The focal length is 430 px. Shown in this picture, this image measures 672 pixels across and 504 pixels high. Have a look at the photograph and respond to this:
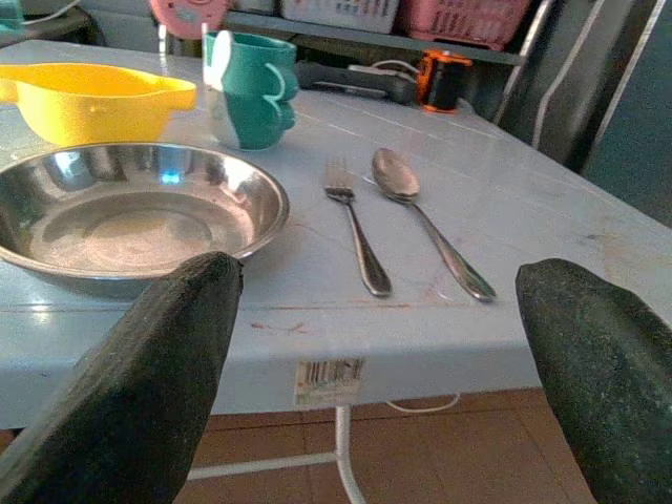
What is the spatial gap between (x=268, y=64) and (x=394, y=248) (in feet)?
0.643

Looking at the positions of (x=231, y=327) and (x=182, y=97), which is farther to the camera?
(x=182, y=97)

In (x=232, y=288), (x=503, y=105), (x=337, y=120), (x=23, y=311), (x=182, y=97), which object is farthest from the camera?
(x=503, y=105)

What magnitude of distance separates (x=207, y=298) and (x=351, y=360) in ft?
0.494

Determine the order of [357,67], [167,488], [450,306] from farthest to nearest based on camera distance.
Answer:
[357,67] → [450,306] → [167,488]

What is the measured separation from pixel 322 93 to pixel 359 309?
0.535 metres

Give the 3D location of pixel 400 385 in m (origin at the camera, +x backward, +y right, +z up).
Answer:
(-0.236, 0.036, -0.078)

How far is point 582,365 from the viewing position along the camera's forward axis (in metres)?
0.075

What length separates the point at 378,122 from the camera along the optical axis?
0.604m

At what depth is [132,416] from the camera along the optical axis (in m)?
0.057

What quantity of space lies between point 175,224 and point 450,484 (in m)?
0.886

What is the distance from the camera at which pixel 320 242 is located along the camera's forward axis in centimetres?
29.7

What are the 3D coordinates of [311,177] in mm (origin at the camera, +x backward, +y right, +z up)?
(-390, -22, 62)

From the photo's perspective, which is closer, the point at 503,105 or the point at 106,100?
the point at 106,100

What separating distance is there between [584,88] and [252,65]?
742mm

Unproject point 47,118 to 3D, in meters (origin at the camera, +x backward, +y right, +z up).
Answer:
(-0.312, -0.210, 0.093)

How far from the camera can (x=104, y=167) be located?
297 mm

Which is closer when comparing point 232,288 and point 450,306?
point 232,288

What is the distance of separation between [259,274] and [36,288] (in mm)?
114

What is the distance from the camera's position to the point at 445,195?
16.16 inches

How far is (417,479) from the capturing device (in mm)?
905

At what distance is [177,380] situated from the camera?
6.7 centimetres

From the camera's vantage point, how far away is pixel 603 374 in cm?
7.0
